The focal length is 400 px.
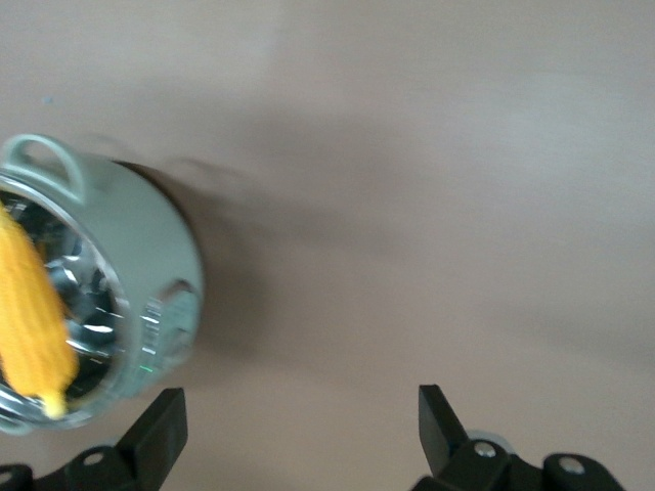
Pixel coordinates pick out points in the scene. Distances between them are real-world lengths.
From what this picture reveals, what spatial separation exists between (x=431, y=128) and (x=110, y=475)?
1.111ft

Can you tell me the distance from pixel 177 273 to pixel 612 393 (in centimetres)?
44.1

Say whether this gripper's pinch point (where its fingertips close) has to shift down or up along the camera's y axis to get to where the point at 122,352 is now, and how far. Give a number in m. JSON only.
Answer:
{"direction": "down", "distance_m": 0.029}

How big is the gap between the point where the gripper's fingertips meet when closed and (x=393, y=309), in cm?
25.9

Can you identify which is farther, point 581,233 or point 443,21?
point 581,233

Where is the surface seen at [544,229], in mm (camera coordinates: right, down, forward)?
(196, -16, 359)

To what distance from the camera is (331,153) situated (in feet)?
1.246

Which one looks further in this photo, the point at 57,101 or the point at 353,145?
the point at 57,101

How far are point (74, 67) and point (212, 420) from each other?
17.17 inches

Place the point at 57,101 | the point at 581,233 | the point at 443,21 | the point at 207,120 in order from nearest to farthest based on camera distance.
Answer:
the point at 443,21 → the point at 581,233 → the point at 207,120 → the point at 57,101

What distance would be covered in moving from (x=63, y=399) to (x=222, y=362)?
0.162 metres

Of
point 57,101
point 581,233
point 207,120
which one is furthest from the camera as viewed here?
point 57,101

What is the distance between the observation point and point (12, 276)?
0.316 meters

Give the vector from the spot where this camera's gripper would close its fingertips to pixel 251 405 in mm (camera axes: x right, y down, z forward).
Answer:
(-86, 134, 319)

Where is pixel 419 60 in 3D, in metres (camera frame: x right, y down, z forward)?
(0.077, -0.162, 0.342)

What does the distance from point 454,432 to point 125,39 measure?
44.8 cm

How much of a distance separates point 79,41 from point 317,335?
1.288ft

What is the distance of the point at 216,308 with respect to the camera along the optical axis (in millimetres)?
454

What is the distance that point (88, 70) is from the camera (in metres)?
0.406

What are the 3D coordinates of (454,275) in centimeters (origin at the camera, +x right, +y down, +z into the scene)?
(12.2, 2.8, 38.8)

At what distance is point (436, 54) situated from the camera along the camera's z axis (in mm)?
338

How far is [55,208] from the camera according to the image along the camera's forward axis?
0.302 meters

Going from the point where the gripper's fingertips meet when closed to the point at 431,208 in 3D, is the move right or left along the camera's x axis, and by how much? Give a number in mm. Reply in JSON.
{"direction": "right", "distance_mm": 107}

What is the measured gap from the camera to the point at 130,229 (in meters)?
0.338

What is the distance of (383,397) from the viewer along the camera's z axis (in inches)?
17.42

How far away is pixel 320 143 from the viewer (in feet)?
1.243
